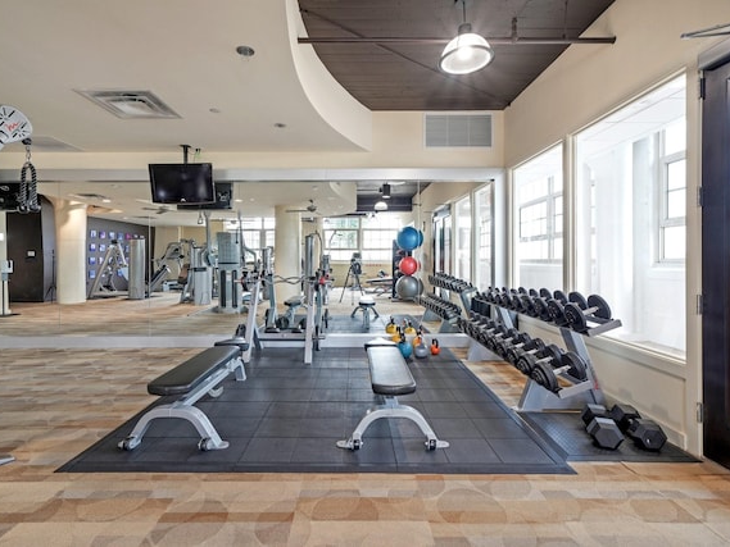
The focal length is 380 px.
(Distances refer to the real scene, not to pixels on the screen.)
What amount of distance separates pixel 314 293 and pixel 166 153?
2.70 m

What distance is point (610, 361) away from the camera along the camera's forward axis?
309cm

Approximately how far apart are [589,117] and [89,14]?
12.0 feet

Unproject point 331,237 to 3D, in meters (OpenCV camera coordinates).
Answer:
(-0.52, -0.55, 5.89)

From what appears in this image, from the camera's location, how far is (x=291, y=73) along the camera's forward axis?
2997mm

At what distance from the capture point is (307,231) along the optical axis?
576 centimetres

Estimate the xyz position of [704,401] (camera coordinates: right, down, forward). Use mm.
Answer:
(1946, 736, 2278)

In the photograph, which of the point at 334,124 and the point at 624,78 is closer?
the point at 624,78

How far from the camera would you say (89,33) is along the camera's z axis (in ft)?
7.92

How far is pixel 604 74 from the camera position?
307 centimetres

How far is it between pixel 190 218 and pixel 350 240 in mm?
2922

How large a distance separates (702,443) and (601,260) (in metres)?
2.14

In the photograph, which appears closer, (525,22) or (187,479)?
(187,479)

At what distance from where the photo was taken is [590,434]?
253cm

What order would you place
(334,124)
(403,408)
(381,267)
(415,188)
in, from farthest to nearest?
(381,267), (415,188), (334,124), (403,408)

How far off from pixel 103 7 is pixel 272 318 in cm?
376

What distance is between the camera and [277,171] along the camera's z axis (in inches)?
195

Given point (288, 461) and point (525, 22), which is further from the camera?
point (525, 22)

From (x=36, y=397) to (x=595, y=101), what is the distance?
5.25m

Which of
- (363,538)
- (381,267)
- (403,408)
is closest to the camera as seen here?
(363,538)

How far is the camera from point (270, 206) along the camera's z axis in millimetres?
5725

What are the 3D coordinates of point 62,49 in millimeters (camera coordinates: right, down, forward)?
(-2084, -1543, 2568)

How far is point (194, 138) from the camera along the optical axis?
4453 millimetres
